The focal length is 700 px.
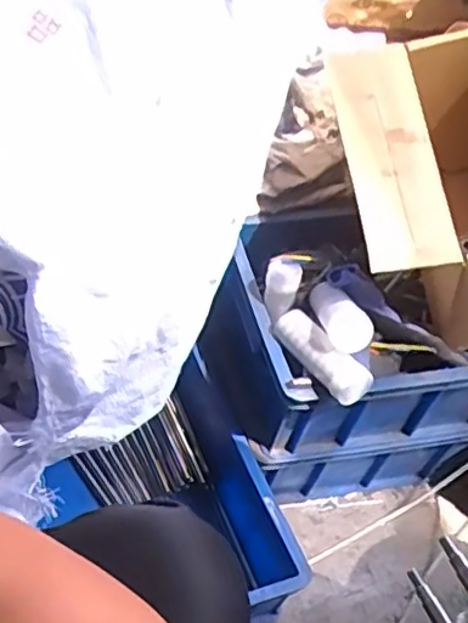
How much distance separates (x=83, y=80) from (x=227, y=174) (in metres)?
0.20

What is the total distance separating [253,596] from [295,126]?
67.1 centimetres

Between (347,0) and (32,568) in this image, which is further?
(347,0)

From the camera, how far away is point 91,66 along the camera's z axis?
0.77 m

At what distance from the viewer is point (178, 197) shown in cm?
80.7

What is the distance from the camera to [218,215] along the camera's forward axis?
2.689 feet

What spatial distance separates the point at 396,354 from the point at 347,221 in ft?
0.85

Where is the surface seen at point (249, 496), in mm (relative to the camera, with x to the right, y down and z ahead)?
(20, 245, 902)

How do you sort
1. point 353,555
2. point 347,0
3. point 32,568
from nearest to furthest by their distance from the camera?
point 32,568
point 353,555
point 347,0

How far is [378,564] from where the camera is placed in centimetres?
96.5

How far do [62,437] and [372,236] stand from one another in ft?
1.24

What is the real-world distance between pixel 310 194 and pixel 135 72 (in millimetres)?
307

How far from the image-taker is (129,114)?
802mm

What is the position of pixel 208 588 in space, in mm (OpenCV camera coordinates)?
(-16, 183, 439)

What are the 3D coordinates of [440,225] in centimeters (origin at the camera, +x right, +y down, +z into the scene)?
(20.9, -8.4, 77.4)

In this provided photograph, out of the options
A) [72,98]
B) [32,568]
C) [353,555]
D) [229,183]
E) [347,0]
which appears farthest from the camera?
[347,0]

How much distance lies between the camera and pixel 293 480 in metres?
0.99

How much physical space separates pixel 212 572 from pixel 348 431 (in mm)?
462

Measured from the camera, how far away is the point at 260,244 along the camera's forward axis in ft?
3.30

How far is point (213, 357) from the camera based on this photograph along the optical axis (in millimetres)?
960

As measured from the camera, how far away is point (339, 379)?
76.4 cm

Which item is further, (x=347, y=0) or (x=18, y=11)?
(x=347, y=0)

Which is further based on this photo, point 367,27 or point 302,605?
point 367,27
